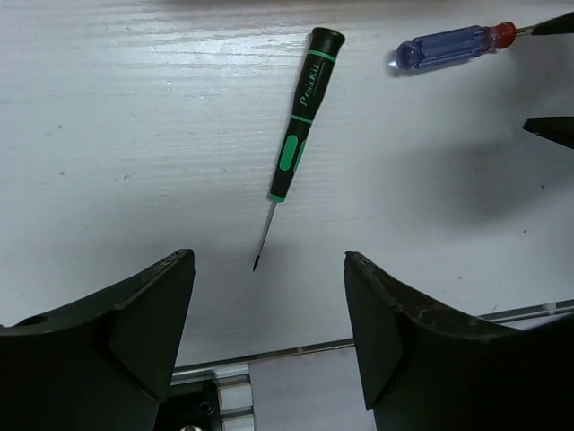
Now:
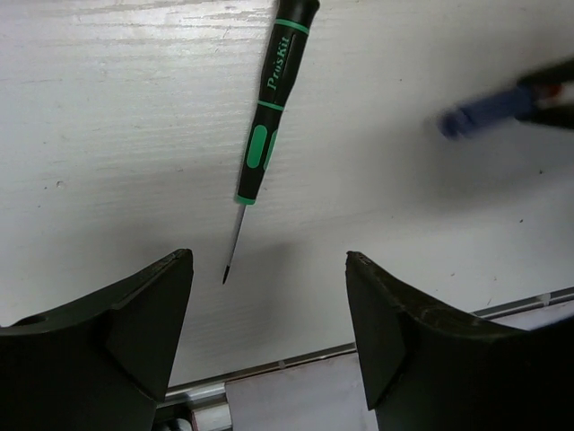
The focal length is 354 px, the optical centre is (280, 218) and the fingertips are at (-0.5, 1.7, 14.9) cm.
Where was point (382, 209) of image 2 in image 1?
[396, 214]
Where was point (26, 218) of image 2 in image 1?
[97, 205]
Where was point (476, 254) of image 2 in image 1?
[482, 261]
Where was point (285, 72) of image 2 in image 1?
[314, 92]
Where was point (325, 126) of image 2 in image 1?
[347, 138]
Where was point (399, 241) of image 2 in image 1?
[411, 245]
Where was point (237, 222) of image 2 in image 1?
[268, 217]
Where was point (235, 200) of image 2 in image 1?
[268, 198]
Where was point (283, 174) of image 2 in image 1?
[310, 178]
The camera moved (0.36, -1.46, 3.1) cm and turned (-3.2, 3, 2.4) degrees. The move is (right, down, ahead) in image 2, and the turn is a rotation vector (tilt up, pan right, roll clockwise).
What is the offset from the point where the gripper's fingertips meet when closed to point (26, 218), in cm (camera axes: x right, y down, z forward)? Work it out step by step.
Same point in image 1: (97, 205)
Lens distortion: small
Without the rotation = (97, 205) rotated by (3.2, -3, -2.4) degrees = (71, 193)
Shift in x = 71 - 26 = 45 px
Pixels from centre = 71 - 280 = -209 px
Depth = (focal length · move right - pixels from centre · move ahead) / shift = (354 · 0.36 - (-209) · 3.1) / 45 = (127.44 - (-647.9)) / 45 = 775.34 / 45 = 17.2 cm
Right of the camera ≈ -12.5 cm
Down from the camera ≈ 0.0 cm
Offset = (right, down, depth) - fingertips = (-12.5, 0.0, 17.2) - (-0.5, 1.7, 14.9) = (-12.0, -1.7, 2.3) cm
If I closed now, would that point be between the fingertips? no
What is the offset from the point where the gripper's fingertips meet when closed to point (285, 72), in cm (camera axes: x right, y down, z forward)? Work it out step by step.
Same point in image 1: (314, 92)
Lens distortion: small
Without the rotation = (314, 92) rotated by (3.2, -3, -2.4) degrees = (290, 69)
Shift in x = 290 - 285 = 5 px, too small to triangulate
Estimated depth ≈ 16.0 cm
Right of the camera = (x - centre x) · depth / focal length = (285 - 280) · 16.0 / 354 = 0.2 cm
Down from the camera = (y - centre y) · depth / focal length = (72 - 218) · 16.0 / 354 = -6.6 cm
Offset = (right, down, depth) - fingertips = (0.2, -6.6, 16.0) - (-0.5, 1.7, 14.9) = (0.7, -8.3, 1.1) cm
If I closed now, would that point be between the fingertips? no
